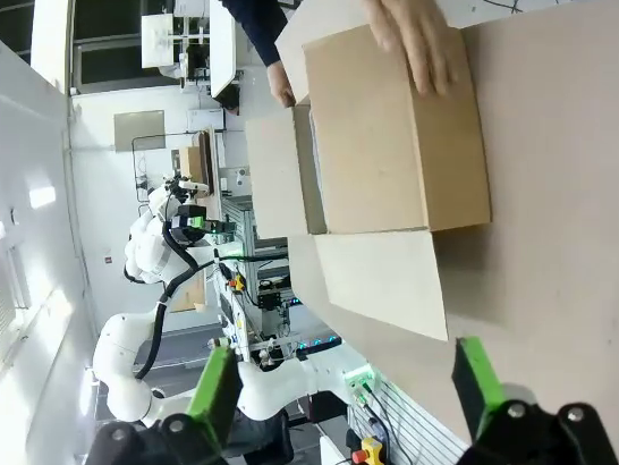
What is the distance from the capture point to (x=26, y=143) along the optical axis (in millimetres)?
3423

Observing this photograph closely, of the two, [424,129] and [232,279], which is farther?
[232,279]

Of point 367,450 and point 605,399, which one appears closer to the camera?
point 605,399

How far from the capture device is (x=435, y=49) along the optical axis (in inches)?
15.40

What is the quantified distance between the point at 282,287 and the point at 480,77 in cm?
223.0

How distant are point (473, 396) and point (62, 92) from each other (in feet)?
20.53

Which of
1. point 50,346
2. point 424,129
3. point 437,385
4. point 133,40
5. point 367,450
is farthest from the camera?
point 133,40

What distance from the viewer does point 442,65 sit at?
400 millimetres

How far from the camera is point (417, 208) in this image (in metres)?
0.43

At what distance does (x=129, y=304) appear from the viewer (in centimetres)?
565.8

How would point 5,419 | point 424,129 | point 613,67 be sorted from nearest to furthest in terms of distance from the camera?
point 613,67 → point 424,129 → point 5,419

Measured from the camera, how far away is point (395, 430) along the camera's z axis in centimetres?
99.1

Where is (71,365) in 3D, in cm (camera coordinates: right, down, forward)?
(-271.2, 149.4, 394.8)

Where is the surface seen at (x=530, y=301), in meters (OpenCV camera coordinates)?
(0.253, 0.079, 0.420)

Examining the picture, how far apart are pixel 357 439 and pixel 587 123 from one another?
1236 mm

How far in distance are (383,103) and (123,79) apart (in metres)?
6.07

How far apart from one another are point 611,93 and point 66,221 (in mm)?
5769

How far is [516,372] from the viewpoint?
44.7cm

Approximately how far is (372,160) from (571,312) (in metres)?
0.28

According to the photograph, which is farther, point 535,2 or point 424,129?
point 535,2

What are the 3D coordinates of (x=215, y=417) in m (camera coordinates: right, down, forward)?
(-0.028, 0.055, 0.111)

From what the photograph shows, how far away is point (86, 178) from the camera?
5.31 metres

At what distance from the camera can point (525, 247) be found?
419 mm
